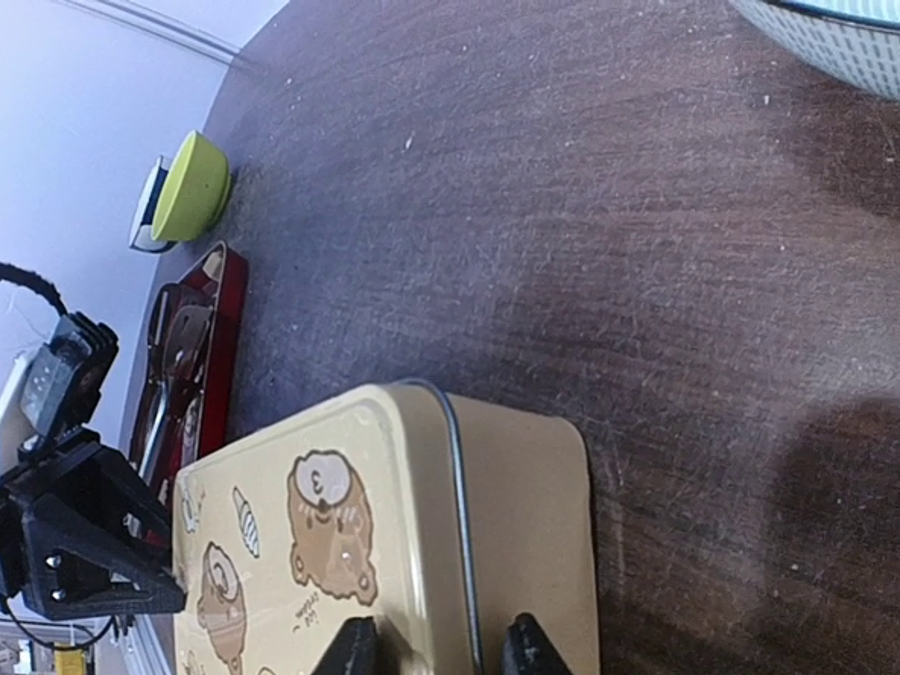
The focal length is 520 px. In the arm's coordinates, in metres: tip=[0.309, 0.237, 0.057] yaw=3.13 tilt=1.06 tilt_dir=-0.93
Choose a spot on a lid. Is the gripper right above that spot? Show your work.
Lid: at (304, 516)
Spot straight below the gripper: (570, 609)
Offset right in the picture ≈ -0.029 m
Offset up in the picture ≈ 0.025 m
Picture right, in the arm's axes = (cos(yaw), sin(yaw)) = (cos(3.13), sin(3.13)) = (-1.000, 0.012)
Picture up, in the arm's axes = (-sin(yaw), cos(yaw)) = (-0.012, -1.000)
Move = offset right * picture right + offset up * picture up = -0.029 * (-1.000, 0.012) + 0.025 * (-0.012, -1.000) = (0.029, -0.025) m
New position = tip + move = (0.309, 0.237) + (0.029, -0.025) = (0.338, 0.212) m
Length of the move = sqrt(0.029^2 + (-0.025)^2) = 0.038 m
Lined up (within 0.02 m)? 0.038 >= 0.02, so no
